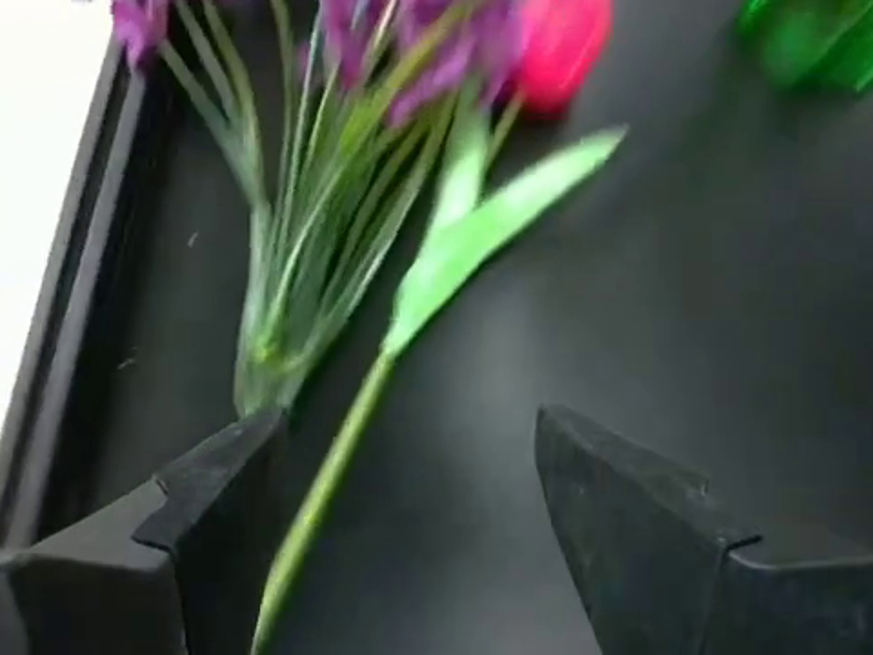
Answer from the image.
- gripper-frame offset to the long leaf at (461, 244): 1 in right, 1 in up, 4 in forward.
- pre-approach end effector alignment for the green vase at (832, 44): 6 in right, 3 in up.
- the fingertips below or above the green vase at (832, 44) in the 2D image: Below.
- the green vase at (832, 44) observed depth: 8 in.
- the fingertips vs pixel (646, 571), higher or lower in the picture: Higher.
